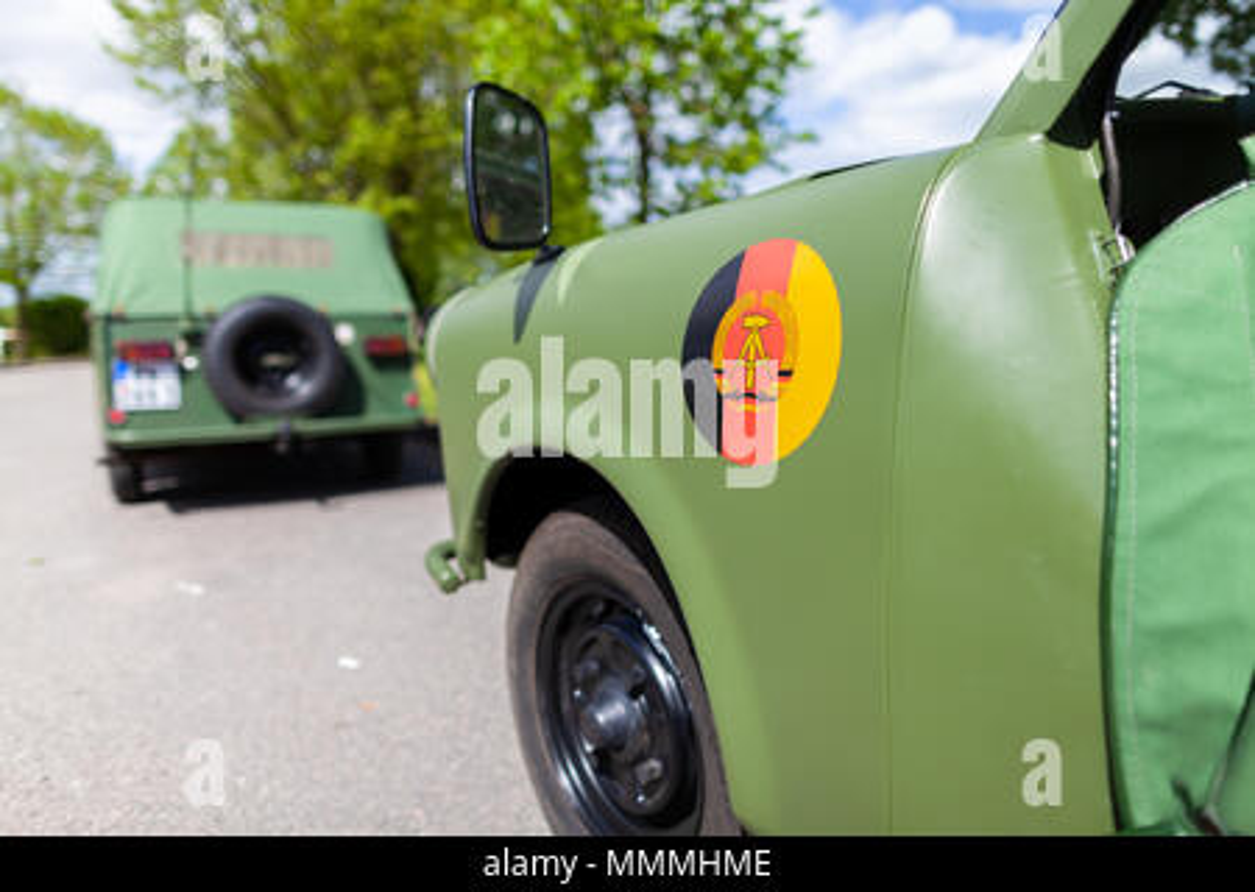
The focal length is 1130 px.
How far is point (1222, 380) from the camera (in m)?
0.98
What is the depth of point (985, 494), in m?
1.02
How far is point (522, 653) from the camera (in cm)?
170.6
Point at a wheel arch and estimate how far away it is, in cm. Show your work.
Position in the image: (679, 581)
Endpoints: (536, 458), (782, 820)
Size in pixels = √((782 − 536)² + (820 − 458)²) = 438 px
True size ≈ 49.8 cm
Distance from the camera = focal length × true size / size in pixels = 1130 × 49.8 / 438 = 128.5 cm
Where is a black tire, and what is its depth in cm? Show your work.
Position in the image: (609, 687)
Endpoints: (559, 514), (653, 834)
Size in pixels = √((653 − 559)² + (834 − 514)²) = 334 px
True size ≈ 45.6 cm
Distance from the camera = focal length × true size / size in pixels = 1130 × 45.6 / 334 = 154.3 cm
